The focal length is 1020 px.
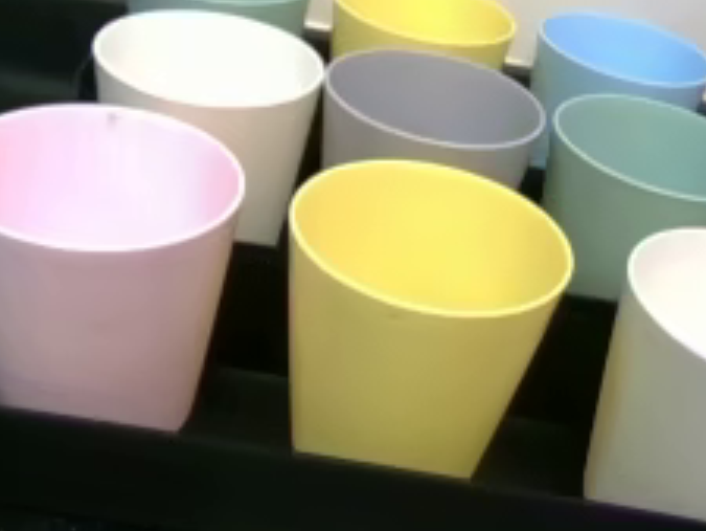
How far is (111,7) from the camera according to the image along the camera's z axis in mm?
484

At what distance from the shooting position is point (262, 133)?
1.089 ft

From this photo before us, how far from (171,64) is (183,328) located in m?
0.127

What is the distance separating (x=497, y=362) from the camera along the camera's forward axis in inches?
10.48

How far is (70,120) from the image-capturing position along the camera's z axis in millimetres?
298

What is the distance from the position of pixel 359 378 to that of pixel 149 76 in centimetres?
15.1

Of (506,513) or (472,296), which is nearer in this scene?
(506,513)

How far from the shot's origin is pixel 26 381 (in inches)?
10.68

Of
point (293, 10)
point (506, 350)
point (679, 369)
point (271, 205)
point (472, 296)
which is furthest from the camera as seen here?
point (293, 10)

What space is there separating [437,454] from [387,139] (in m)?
0.104

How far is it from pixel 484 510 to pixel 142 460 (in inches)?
3.59

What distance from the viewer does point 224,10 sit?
0.395m

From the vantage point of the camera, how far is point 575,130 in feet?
1.234

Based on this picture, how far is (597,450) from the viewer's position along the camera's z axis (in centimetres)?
28.6

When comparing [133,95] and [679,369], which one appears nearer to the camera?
[679,369]

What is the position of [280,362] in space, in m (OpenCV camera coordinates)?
(-0.024, 0.033, 0.347)

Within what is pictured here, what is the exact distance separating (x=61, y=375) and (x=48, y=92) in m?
0.259

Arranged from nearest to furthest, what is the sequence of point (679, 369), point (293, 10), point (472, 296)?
1. point (679, 369)
2. point (472, 296)
3. point (293, 10)

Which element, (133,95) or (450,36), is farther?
(450,36)

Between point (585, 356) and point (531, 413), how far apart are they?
2.8 cm

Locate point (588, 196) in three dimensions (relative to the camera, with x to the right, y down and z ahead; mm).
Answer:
(80, -23, 336)

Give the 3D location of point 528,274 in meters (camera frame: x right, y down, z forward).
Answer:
(0.051, 0.003, 0.288)

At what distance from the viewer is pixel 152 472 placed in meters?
0.269
